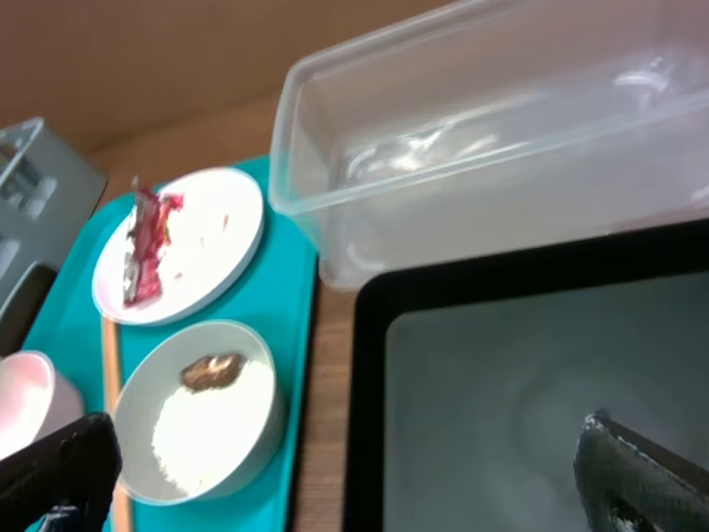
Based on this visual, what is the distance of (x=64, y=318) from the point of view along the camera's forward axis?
0.482 meters

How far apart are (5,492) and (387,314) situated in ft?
0.942

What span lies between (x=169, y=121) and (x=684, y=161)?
60.7cm

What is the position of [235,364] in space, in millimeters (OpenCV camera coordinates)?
(-86, 71, 344)

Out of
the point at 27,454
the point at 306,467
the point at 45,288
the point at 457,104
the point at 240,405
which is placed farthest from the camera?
the point at 45,288

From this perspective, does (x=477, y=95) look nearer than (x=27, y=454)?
No

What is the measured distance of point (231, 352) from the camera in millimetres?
352

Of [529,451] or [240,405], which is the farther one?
[240,405]

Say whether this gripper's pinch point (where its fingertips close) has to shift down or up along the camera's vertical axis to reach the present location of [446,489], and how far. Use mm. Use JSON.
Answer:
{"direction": "down", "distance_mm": 90}

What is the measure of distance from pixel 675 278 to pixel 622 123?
0.109 meters

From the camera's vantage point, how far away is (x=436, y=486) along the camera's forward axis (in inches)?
10.65

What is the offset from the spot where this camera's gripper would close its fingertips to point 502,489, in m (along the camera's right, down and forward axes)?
(0.082, 0.086, 0.163)

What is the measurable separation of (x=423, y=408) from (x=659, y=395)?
0.129 m

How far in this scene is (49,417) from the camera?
0.344 metres

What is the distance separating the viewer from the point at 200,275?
0.437 metres

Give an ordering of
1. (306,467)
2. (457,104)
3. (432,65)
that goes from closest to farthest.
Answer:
1. (306,467)
2. (432,65)
3. (457,104)

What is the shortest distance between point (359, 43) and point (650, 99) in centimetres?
23.9

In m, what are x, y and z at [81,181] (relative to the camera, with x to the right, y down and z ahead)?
(-0.338, -0.105, 0.584)

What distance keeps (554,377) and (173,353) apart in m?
0.260

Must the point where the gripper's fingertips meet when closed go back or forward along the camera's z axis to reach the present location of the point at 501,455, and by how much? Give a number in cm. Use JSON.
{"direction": "forward", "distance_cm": 17.3}

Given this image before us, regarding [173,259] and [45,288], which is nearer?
[173,259]

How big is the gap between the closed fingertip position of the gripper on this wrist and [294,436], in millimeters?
229

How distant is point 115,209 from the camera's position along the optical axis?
554 millimetres

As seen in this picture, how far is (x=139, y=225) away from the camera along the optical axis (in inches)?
18.41

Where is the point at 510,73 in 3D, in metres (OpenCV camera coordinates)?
(0.135, -0.168, 0.417)

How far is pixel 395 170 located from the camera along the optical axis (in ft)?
1.432

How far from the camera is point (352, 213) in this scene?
30.9 centimetres
